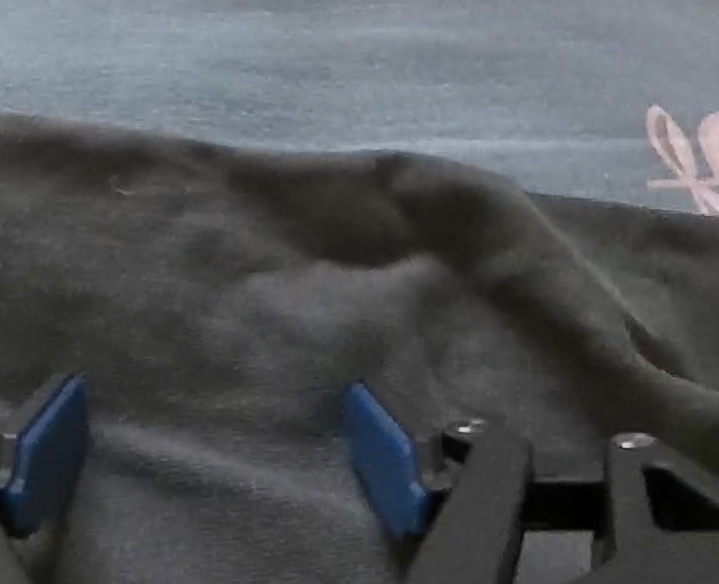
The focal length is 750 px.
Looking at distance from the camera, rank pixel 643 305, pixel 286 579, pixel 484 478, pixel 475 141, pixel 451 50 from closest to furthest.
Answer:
pixel 484 478
pixel 286 579
pixel 643 305
pixel 475 141
pixel 451 50

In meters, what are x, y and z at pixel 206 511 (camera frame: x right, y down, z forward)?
(-0.029, 0.044, 0.144)

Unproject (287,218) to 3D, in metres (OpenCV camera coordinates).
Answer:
(-0.018, -0.019, 0.193)

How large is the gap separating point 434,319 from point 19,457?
0.11 metres

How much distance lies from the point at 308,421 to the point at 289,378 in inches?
0.46

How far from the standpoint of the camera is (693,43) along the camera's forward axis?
32.6cm

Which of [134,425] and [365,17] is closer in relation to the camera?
[134,425]

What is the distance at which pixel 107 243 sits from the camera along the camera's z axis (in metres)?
0.17

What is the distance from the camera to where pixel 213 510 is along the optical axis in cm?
14.4

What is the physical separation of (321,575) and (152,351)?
0.204 ft

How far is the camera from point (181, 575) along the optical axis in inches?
5.27

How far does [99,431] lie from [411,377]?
0.236ft

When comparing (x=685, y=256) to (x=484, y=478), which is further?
(x=685, y=256)

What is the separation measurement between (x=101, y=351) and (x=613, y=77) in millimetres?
229

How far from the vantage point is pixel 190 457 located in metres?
0.15

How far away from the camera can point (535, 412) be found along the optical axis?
0.18 metres

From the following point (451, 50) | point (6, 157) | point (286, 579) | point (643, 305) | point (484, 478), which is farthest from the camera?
point (451, 50)

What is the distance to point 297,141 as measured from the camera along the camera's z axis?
0.22 meters

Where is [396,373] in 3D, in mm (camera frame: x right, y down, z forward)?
(9, 19, 175)

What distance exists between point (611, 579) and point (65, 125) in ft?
0.59

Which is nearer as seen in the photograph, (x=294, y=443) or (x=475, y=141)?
(x=294, y=443)

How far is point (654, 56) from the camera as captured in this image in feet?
1.01

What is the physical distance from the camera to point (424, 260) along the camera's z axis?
0.20 meters
